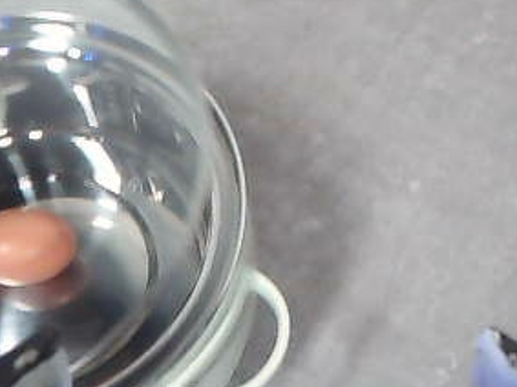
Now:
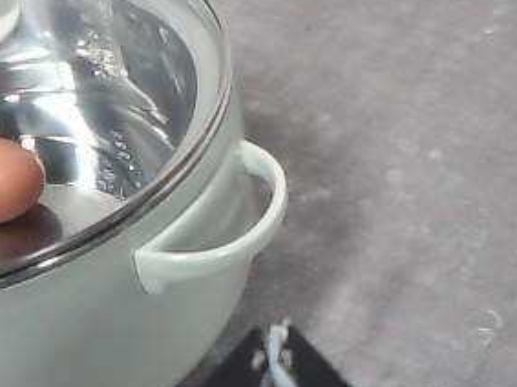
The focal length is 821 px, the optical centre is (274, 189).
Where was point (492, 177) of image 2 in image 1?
[463, 214]
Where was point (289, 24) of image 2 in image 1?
[289, 19]
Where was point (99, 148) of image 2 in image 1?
[118, 197]
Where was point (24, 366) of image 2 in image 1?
out of view
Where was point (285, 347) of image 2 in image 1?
on the gripper
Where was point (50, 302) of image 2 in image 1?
out of view
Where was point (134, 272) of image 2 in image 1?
out of view
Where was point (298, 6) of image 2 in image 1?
out of view
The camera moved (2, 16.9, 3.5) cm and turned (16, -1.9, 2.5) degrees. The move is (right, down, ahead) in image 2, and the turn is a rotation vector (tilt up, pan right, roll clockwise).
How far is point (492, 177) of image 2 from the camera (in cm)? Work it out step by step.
Match in image 1: (463, 214)
Lens distortion: small
With the camera's turn undone = (463, 214) rotated by (-16, 1.9, -2.5) degrees = (508, 443)
Disparity in y = 443 - 177 = 266 px
Pixels from centre = 443 - 189 = 254 px
Depth = (focal length * move down - pixels from centre * move ahead) / disparity = (821 * 16.9 - 254 * 3.5) / 266 = (13874.9 - 889) / 266 = 12985.9 / 266 = 48.8 cm
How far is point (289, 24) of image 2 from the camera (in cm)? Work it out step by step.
Match in image 1: (289, 19)
Lens distortion: small
With the camera's turn undone = (289, 19) rotated by (-16, 1.9, -2.5) degrees = (314, 250)
Disparity in y = 250 - 24 = 226 px
Pixels from centre = 250 - 189 = 61 px
Depth = (focal length * move down - pixels from centre * move ahead) / disparity = (821 * 16.9 - 61 * 3.5) / 226 = (13874.9 - 213.5) / 226 = 13661.4 / 226 = 60.4 cm
